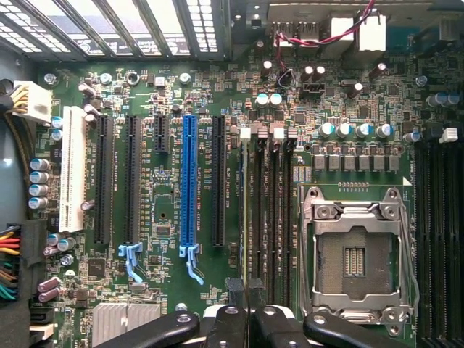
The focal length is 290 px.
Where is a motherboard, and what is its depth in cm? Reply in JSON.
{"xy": [193, 177], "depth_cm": 20.0}
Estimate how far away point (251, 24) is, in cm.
18.7
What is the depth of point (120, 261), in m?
0.205
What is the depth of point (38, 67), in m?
0.213
